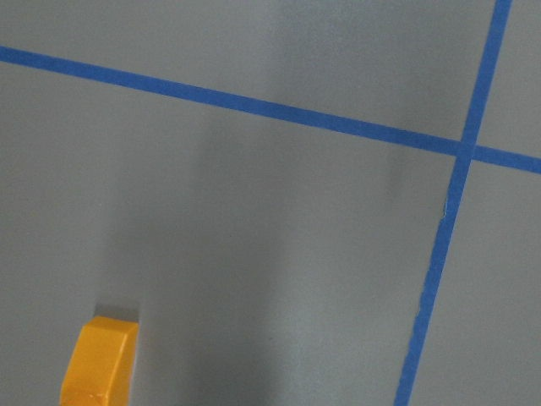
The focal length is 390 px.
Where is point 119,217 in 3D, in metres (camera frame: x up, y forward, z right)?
(-0.011, 0.269, -0.104)

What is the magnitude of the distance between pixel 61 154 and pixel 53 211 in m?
0.040

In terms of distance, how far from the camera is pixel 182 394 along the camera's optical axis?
27.6cm

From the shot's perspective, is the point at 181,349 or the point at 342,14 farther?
the point at 181,349

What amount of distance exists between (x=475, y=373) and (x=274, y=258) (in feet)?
0.517

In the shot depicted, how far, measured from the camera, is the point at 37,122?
267 mm

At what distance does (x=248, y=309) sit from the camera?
26.9cm

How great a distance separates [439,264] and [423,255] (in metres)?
0.012

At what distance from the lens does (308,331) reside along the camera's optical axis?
0.880ft

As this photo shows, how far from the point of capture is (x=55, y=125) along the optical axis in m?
0.266

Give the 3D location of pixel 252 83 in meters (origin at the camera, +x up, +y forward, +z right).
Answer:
(0.078, 0.258, -0.013)

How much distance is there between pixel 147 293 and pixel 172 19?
186 millimetres

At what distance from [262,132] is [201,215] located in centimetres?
6.9

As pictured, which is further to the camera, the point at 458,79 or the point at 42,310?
the point at 42,310

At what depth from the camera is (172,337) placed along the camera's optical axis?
10.76 inches

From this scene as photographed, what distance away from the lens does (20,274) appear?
27.5 centimetres

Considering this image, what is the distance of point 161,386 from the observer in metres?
0.276

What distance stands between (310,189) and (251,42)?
0.104m

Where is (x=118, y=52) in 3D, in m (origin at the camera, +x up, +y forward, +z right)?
(0.100, 0.261, -0.102)

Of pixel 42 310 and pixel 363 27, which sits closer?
pixel 363 27

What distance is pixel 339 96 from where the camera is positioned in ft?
0.840
